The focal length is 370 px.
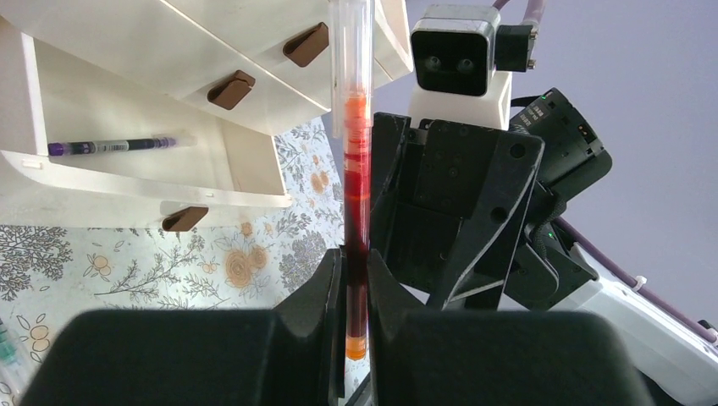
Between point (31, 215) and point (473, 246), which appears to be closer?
point (473, 246)

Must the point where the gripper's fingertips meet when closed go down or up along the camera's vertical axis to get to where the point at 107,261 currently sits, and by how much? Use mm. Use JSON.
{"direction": "down", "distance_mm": 25}

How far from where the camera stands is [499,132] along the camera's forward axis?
0.189 m

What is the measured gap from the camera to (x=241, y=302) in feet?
1.338

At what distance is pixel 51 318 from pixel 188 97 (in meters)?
0.190

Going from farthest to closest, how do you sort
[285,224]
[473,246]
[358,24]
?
[285,224]
[473,246]
[358,24]

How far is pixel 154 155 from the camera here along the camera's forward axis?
35.8 centimetres

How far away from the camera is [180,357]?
3.2 cm

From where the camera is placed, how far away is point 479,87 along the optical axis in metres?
0.200

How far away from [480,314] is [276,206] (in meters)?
0.372

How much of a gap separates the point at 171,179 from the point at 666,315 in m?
0.481

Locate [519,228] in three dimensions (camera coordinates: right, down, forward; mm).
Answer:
(81, 11, 186)

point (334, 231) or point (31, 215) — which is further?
point (334, 231)

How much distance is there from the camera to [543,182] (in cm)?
26.0

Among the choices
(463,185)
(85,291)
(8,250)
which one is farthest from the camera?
(85,291)

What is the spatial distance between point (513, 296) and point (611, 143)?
0.526 meters

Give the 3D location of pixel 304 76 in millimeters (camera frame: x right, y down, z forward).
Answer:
(-50, -116, 322)

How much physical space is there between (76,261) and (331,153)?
55.3cm

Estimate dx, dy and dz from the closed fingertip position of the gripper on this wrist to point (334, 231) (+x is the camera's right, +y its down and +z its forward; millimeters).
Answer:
(-47, 26, 525)

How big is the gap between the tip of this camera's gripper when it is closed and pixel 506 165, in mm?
87

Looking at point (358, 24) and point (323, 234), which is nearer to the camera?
point (358, 24)

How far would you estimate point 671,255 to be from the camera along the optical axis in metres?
0.614

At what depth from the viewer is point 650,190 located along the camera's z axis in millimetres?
628

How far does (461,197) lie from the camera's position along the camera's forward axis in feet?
0.664

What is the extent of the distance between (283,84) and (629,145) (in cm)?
63.2

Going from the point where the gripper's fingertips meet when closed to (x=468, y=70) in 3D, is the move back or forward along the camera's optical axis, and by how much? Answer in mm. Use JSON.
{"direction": "forward", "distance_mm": 45}

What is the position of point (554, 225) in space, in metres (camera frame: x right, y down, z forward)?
(0.174, 0.017, 0.326)
